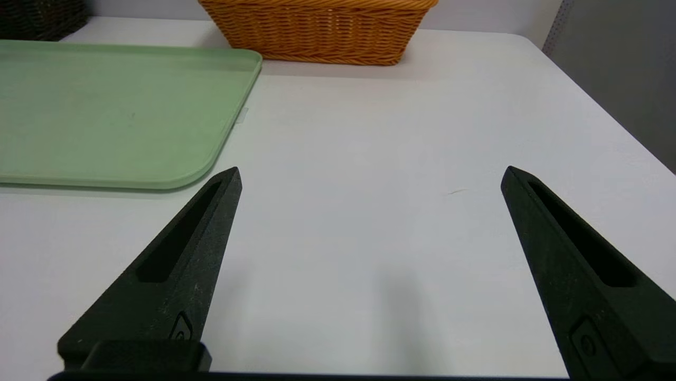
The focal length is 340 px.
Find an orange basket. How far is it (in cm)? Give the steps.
Position in the image: (355, 32)
Endpoints: (222, 32), (414, 32)
Span in pixels = 414 - 222 = 192 px
Real span ≈ 23.7 cm
Distance from the camera = focal length · real span / span in pixels = 340 · 23.7 / 192 = 42.0 cm
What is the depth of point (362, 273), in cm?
21.3
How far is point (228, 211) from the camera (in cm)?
10.7
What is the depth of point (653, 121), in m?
0.665
